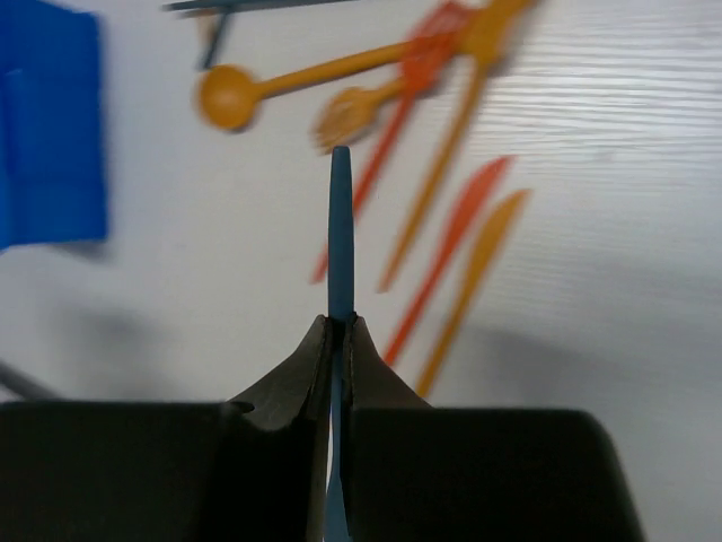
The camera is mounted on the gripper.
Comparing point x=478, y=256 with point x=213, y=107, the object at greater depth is point x=213, y=107.
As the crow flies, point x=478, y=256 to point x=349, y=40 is 14cm.
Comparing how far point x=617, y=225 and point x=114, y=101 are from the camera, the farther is point x=114, y=101.
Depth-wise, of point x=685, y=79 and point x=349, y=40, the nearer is point x=685, y=79.
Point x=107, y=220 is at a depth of 40cm.
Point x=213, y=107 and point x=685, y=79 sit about 26cm from each other.
